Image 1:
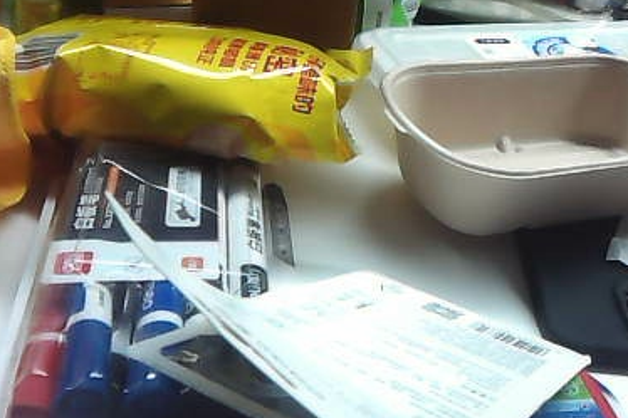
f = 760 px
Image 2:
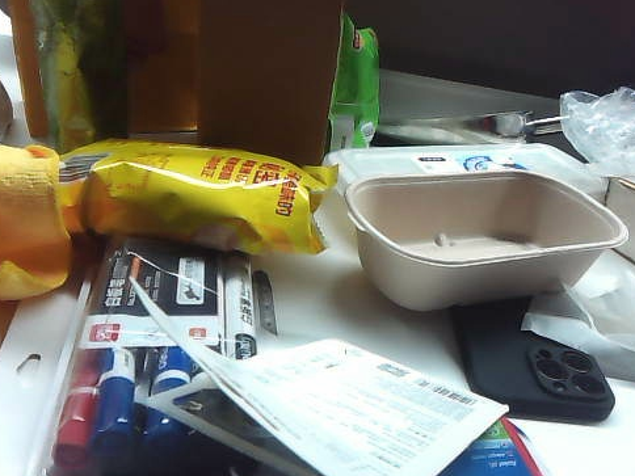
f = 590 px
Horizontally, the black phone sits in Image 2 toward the right.
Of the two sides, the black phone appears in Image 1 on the right.
